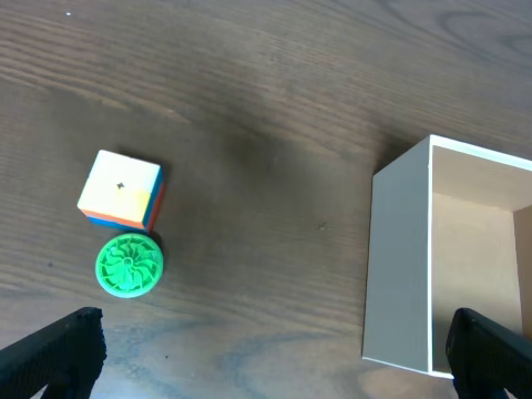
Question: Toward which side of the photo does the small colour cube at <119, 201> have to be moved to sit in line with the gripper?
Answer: Right.

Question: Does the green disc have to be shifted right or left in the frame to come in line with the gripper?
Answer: Right.

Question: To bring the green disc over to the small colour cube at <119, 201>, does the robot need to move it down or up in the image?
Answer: Up.

